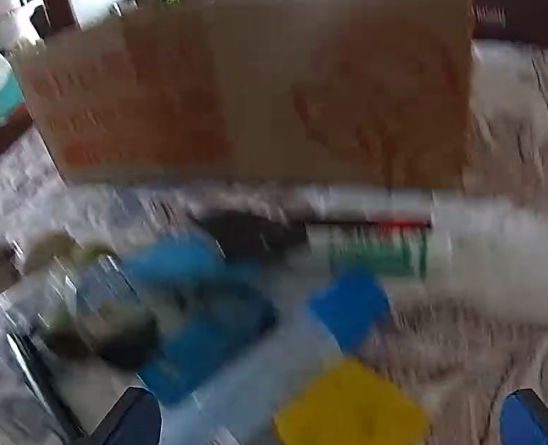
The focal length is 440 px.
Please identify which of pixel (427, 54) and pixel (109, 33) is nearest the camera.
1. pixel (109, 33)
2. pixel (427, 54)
2
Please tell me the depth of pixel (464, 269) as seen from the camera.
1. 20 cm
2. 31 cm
1
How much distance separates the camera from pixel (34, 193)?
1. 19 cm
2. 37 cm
2
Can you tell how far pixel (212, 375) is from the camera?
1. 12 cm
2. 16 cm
2
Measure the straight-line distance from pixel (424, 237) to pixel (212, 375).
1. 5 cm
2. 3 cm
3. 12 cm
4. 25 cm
3
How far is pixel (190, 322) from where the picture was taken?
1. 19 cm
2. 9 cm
1
